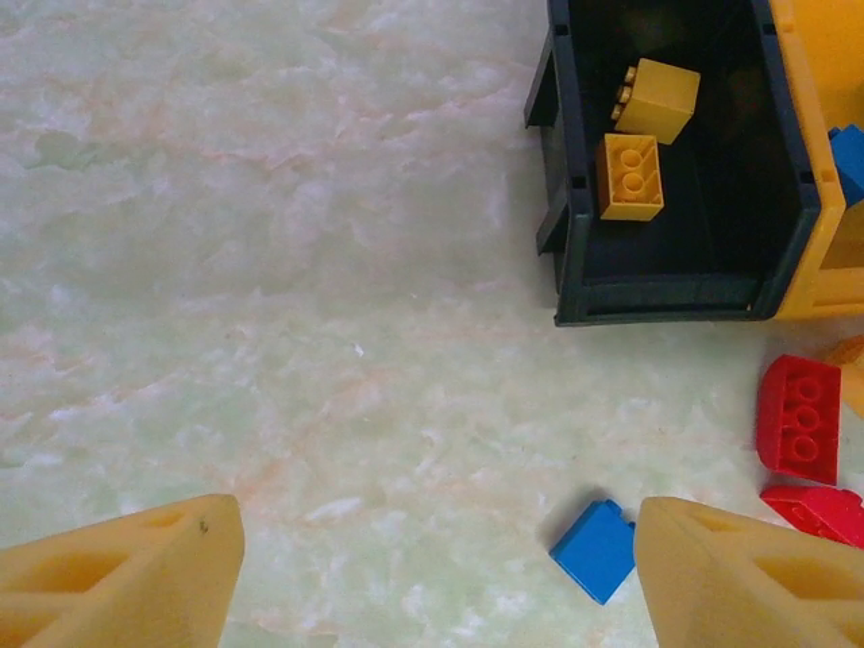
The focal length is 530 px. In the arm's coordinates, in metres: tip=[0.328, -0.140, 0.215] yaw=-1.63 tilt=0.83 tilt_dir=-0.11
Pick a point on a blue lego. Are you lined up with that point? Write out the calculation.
Blue lego: pixel (596, 552)
Going straight down, the gripper lands at: (420, 493)
Error right in the picture ≈ 0.089 m
Error up in the picture ≈ -0.028 m
Picture right, in the arm's axes = (cos(yaw), sin(yaw)) = (cos(-1.63), sin(-1.63)) = (-0.059, -0.998)
Picture up, in the arm's axes = (-sin(yaw), cos(yaw)) = (0.998, -0.059)
Move = error right * picture right + error up * picture up = 0.089 * (-0.059, -0.998) + (-0.028) * (0.998, -0.059) = (-0.033, -0.087) m
New position = tip + move = (0.328, -0.140) + (-0.033, -0.087) = (0.295, -0.227) m
Distance to move = sqrt((-0.033)^2 + (-0.087)^2) = 0.093 m
Lined up (within 0.02 m)? 0.093 >= 0.02, so no
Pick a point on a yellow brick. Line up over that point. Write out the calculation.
Yellow brick: pixel (628, 158)
Going straight down, the gripper lands at: (420, 493)
Error right in the picture ≈ 0.123 m
Error up in the picture ≈ 0.196 m
Picture right, in the arm's axes = (cos(yaw), sin(yaw)) = (cos(-1.63), sin(-1.63)) = (-0.059, -0.998)
Picture up, in the arm's axes = (-sin(yaw), cos(yaw)) = (0.998, -0.059)
Move = error right * picture right + error up * picture up = 0.123 * (-0.059, -0.998) + 0.196 * (0.998, -0.059) = (0.188, -0.134) m
New position = tip + move = (0.328, -0.140) + (0.188, -0.134) = (0.516, -0.274) m
Distance to move = sqrt(0.188^2 + (-0.134)^2) = 0.231 m
Lined up to begin with (within 0.02 m)? 0.231 >= 0.02, so no
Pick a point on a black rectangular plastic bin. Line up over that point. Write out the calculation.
Black rectangular plastic bin: pixel (718, 257)
Going straight down, the gripper lands at: (420, 493)
Error right in the picture ≈ 0.178 m
Error up in the picture ≈ 0.138 m
Picture right, in the arm's axes = (cos(yaw), sin(yaw)) = (cos(-1.63), sin(-1.63)) = (-0.059, -0.998)
Picture up, in the arm's axes = (-sin(yaw), cos(yaw)) = (0.998, -0.059)
Move = error right * picture right + error up * picture up = 0.178 * (-0.059, -0.998) + 0.138 * (0.998, -0.059) = (0.127, -0.186) m
New position = tip + move = (0.328, -0.140) + (0.127, -0.186) = (0.455, -0.326) m
Distance to move = sqrt(0.127^2 + (-0.186)^2) = 0.225 m
Lined up to begin with (within 0.02 m)? 0.225 >= 0.02, so no
